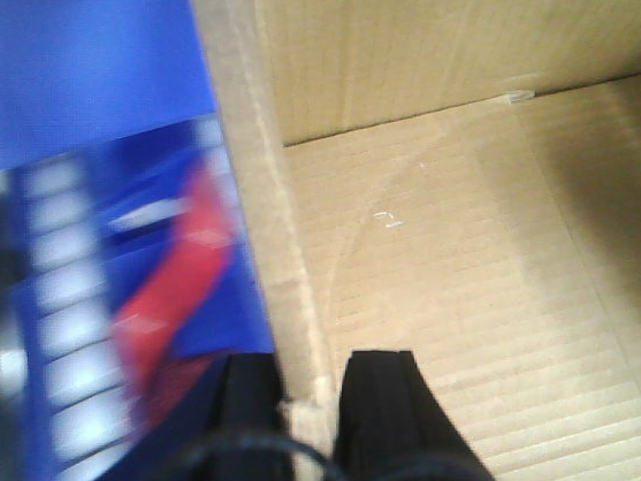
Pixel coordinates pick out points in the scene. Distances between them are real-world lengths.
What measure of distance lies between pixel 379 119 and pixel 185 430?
0.256 meters

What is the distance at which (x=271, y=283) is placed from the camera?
0.326ft

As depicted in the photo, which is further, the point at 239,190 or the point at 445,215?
the point at 445,215

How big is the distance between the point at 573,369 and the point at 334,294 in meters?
0.124

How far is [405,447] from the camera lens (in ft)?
0.265

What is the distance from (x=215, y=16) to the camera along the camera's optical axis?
0.103 meters

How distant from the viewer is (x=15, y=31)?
11.78 inches

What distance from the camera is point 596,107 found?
33.7 centimetres

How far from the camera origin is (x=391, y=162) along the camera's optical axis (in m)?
0.317

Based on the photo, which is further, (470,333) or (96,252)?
(96,252)

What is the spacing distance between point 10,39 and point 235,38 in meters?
0.259

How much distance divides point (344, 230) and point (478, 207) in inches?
2.92

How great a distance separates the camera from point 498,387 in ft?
0.941

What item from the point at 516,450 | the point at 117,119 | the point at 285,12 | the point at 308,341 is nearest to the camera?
the point at 308,341

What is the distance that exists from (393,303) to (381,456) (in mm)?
217

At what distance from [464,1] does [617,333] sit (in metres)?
0.182

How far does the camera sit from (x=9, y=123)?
13.84 inches

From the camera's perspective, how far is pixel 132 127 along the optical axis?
38.8cm

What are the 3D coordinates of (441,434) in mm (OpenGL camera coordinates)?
(17, -28, -84)

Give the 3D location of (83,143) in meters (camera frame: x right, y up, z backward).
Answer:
(-0.162, 0.067, -0.387)

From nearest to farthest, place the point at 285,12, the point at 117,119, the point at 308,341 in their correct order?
1. the point at 308,341
2. the point at 285,12
3. the point at 117,119

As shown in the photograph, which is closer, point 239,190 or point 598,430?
point 239,190

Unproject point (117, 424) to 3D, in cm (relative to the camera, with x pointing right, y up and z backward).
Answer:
(-12.2, -11.1, -34.6)
